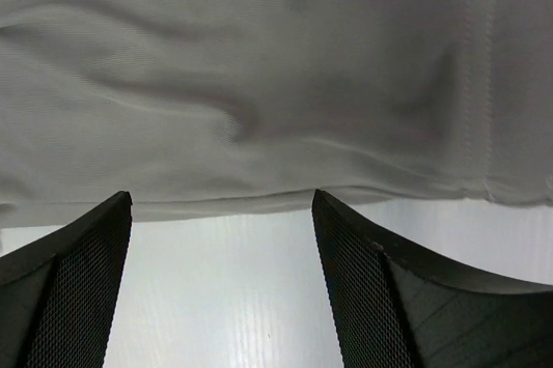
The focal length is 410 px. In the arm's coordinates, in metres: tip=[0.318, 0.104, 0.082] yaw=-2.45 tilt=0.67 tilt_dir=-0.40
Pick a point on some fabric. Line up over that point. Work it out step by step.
Fabric: pixel (202, 55)
Spot straight below the gripper: (265, 151)
Offset right in the picture ≈ -0.034 m
Offset up in the picture ≈ 0.049 m
Picture right, in the arm's axes = (cos(yaw), sin(yaw)) = (cos(-2.45), sin(-2.45)) = (-0.770, -0.638)
Picture up, in the arm's axes = (-sin(yaw), cos(yaw)) = (0.638, -0.770)
Move = offset right × picture right + offset up × picture up = -0.034 × (-0.770, -0.638) + 0.049 × (0.638, -0.770) = (0.057, -0.016) m
Target = tip + move = (0.318, 0.104) + (0.057, -0.016) = (0.375, 0.088) m
Length of the move = √(0.057² + (-0.016)²) = 0.059 m
Already lined up (within 0.02 m)? 0.059 ≥ 0.02, so no
